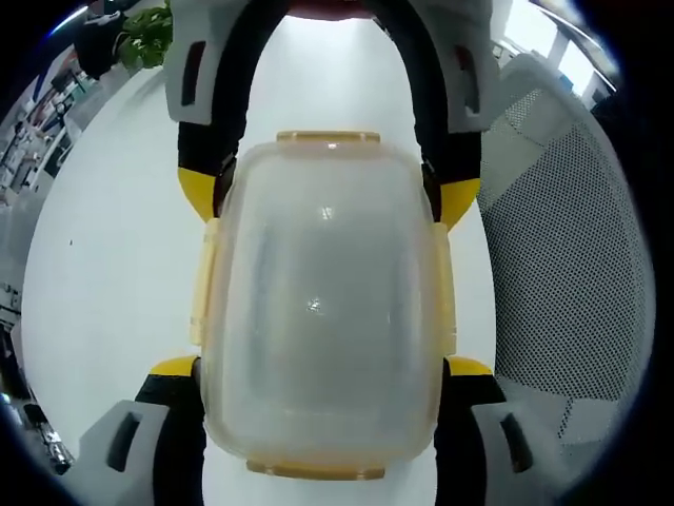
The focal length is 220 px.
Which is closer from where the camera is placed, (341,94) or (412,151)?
(412,151)

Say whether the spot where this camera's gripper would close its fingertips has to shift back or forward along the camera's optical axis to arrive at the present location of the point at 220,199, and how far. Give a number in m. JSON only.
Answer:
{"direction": "back", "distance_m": 0.025}

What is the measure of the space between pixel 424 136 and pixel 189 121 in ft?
0.313

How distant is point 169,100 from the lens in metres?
0.055

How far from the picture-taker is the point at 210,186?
8.9cm

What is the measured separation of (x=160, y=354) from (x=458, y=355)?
253 mm

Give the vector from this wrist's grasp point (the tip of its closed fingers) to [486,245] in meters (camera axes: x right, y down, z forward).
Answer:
(0.149, -0.060, 0.049)

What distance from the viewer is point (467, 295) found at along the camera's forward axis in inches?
6.22

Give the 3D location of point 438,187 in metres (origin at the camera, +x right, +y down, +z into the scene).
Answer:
(0.047, -0.030, 0.086)

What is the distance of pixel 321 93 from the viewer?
0.806ft

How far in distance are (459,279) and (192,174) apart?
19.6 centimetres

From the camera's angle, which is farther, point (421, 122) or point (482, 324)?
point (482, 324)

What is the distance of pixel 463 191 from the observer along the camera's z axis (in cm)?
8.5

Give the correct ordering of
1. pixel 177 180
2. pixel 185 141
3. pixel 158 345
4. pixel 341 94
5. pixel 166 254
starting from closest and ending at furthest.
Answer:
1. pixel 185 141
2. pixel 158 345
3. pixel 166 254
4. pixel 177 180
5. pixel 341 94

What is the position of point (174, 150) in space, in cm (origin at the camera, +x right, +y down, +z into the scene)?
(-20.9, -14.1, 21.9)

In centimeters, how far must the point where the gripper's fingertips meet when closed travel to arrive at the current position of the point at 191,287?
12.4

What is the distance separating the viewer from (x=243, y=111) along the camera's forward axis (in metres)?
0.073

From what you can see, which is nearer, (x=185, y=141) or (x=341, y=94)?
(x=185, y=141)

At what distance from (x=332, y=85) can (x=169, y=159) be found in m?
0.247

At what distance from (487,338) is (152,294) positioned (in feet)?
0.995

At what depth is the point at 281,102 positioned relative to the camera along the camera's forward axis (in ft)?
0.784

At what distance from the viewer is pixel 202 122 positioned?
0.216 feet

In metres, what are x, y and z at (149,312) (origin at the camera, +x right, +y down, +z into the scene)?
(-0.171, 0.054, 0.153)

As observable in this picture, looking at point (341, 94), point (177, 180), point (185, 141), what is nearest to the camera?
point (185, 141)

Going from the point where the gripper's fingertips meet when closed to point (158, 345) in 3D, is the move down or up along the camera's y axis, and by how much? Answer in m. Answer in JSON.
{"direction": "down", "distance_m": 0.030}

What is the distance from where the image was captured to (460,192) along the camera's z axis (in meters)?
0.086

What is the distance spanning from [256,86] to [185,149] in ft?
0.953
